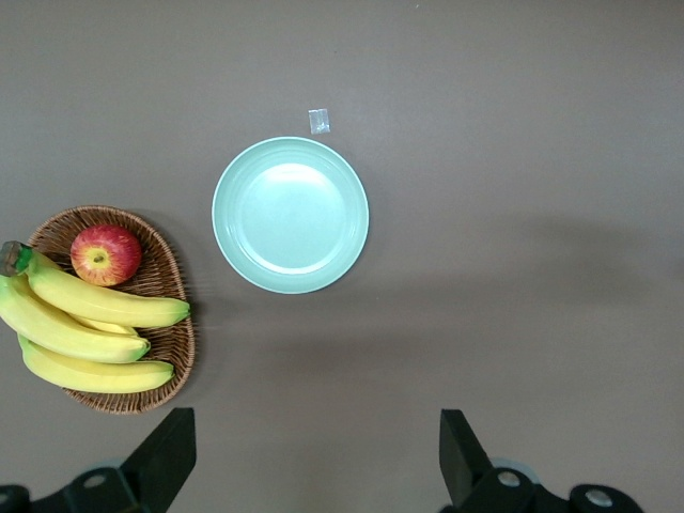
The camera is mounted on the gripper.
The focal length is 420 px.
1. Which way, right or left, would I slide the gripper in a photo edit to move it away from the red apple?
right
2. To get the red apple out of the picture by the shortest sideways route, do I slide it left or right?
left
